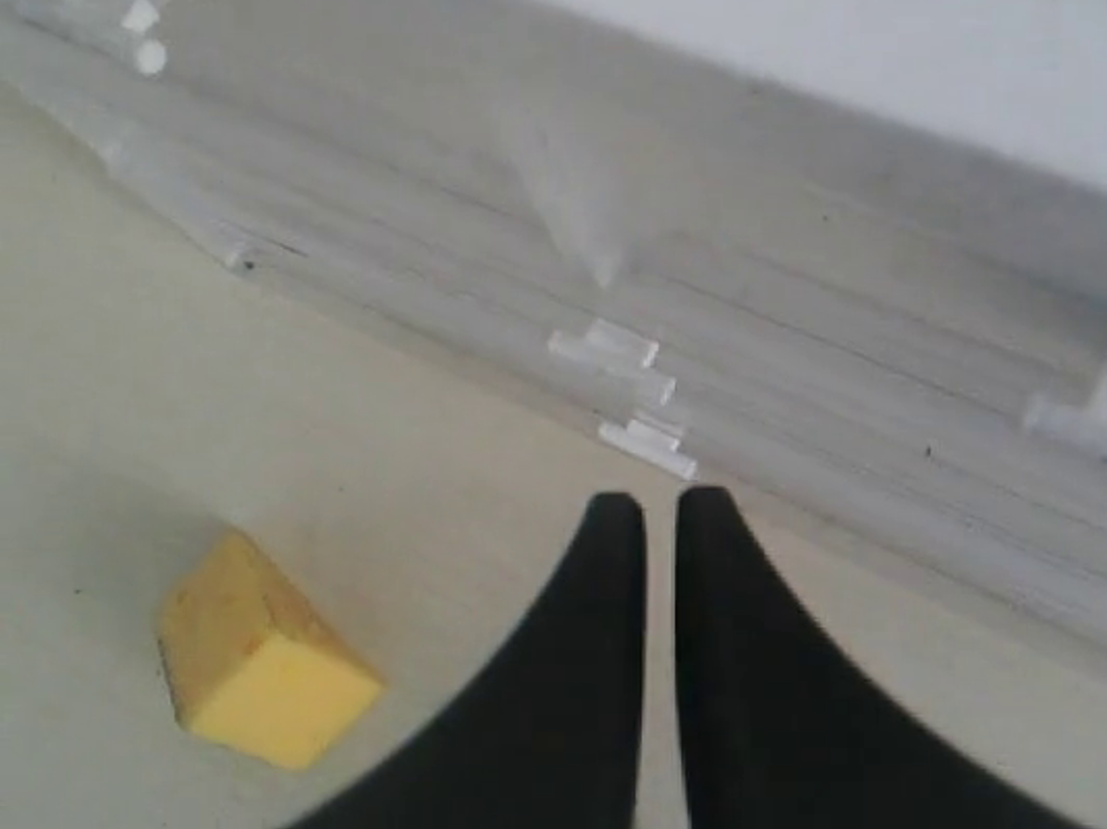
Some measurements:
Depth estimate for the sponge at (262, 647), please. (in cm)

26.7

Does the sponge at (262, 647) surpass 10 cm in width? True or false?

false

